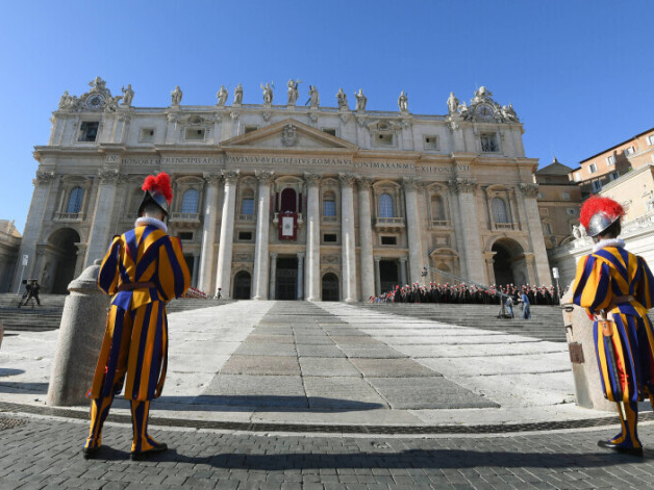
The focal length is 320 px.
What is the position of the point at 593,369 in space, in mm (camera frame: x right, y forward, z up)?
(2886, 3528, -1354)

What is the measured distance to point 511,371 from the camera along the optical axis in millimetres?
5089

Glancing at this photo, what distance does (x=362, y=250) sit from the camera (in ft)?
92.9

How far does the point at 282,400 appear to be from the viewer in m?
3.54

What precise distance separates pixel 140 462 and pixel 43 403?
2.09 m

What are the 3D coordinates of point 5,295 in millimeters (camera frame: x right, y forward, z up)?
(-17998, 17866, -2848)

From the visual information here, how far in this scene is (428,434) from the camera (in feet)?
9.15

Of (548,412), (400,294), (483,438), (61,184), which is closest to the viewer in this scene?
(483,438)

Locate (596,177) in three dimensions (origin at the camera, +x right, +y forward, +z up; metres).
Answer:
(30.68, 37.06, 7.74)

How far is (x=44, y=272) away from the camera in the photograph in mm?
27009

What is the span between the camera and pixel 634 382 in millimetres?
2602

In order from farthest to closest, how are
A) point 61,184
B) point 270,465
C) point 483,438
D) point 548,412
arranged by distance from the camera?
1. point 61,184
2. point 548,412
3. point 483,438
4. point 270,465

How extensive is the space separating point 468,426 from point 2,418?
4.29 meters

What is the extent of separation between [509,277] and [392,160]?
54.1ft

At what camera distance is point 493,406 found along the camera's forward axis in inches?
139

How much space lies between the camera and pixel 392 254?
2886 cm

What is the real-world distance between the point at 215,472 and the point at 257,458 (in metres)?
0.31

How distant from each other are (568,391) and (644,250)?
24813 millimetres

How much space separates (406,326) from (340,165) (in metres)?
22.3

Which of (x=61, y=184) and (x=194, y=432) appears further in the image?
(x=61, y=184)

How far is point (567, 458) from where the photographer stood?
237 centimetres

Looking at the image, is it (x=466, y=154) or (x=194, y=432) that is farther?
(x=466, y=154)

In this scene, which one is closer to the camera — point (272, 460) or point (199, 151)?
point (272, 460)
